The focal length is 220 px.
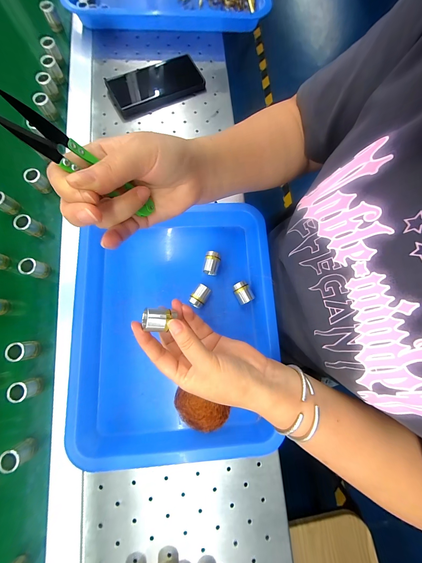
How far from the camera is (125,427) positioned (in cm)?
26.9

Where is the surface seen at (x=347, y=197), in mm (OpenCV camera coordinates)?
(118, -73, 187)

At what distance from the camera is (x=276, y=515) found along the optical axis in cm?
27.1

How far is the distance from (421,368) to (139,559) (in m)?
0.381

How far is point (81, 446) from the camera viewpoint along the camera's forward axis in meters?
0.244

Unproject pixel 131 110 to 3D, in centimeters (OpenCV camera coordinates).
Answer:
(-13.6, -29.3, 37.0)

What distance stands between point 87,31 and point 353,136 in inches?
22.01

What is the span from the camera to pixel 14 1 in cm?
60.8

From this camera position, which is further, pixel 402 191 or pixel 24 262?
pixel 24 262

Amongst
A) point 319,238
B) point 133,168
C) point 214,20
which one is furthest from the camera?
point 214,20

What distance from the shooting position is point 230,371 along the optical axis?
192mm

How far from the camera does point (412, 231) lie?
15.7cm

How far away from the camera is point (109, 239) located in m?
0.145

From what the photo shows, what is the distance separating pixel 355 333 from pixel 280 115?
0.257 m

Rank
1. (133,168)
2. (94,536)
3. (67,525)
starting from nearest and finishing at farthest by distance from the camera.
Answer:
(133,168) → (94,536) → (67,525)

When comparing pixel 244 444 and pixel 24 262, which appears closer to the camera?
pixel 244 444

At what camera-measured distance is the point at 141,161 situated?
0.479 feet

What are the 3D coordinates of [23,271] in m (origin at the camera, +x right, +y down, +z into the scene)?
(-0.250, -0.014, 0.288)

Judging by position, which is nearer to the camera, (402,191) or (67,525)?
(402,191)

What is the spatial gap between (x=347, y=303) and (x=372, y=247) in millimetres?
53

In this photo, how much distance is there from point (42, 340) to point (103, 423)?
0.469 ft

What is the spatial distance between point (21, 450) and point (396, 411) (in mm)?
396

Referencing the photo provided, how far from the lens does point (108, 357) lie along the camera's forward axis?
29.6 cm
